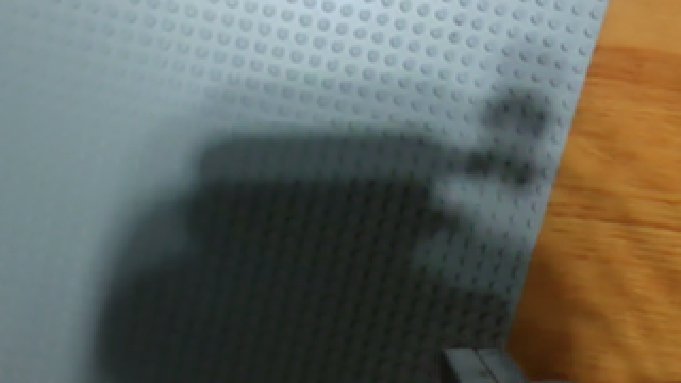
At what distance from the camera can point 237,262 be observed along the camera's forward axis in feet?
1.41

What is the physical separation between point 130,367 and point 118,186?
0.08 meters

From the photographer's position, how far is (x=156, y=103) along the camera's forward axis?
1.347ft

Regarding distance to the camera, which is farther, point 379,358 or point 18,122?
point 379,358

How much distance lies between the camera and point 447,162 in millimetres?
425

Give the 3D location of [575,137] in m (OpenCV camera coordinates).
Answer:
(0.104, -0.024, 0.428)

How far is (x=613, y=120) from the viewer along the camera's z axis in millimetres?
428

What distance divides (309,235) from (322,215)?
0.01m

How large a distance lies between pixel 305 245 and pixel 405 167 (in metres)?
0.06

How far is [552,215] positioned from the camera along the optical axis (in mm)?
435

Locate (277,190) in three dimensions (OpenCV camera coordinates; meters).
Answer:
(-0.028, 0.000, 0.422)

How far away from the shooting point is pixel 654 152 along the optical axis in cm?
43.2

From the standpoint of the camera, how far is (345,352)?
17.33 inches

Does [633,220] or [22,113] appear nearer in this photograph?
[22,113]

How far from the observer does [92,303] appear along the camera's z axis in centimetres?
42.8

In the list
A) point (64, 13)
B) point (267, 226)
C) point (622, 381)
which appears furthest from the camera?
point (622, 381)

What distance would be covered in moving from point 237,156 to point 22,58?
0.10 meters

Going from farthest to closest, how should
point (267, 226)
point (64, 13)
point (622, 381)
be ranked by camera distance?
1. point (622, 381)
2. point (267, 226)
3. point (64, 13)

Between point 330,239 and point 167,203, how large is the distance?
7.4 cm

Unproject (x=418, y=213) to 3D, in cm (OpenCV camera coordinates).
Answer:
(3.4, 1.0, 42.9)

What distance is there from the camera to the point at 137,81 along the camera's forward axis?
0.41 m

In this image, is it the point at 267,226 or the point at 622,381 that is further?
the point at 622,381

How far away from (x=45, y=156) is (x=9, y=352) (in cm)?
9.1
